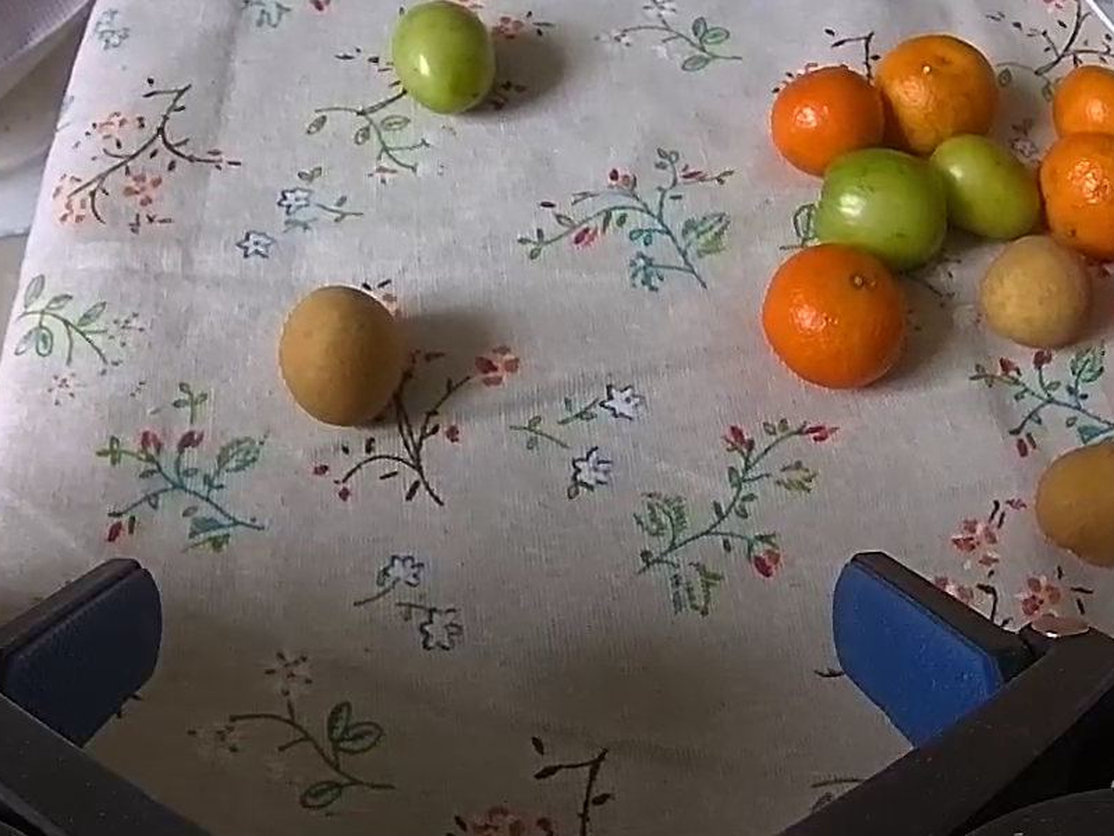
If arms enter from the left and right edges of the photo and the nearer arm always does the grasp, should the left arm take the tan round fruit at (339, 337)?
yes
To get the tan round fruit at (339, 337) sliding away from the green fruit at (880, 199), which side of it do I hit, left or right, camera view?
right
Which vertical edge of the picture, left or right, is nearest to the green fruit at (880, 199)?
right
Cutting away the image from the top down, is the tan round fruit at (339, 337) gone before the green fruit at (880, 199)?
no
